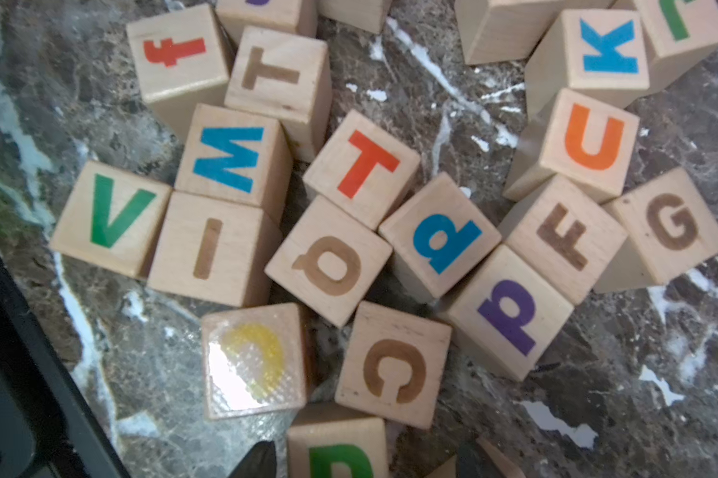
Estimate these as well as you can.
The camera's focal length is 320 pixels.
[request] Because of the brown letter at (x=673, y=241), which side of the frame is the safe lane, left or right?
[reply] left
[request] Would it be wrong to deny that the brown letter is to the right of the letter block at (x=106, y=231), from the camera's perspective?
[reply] yes
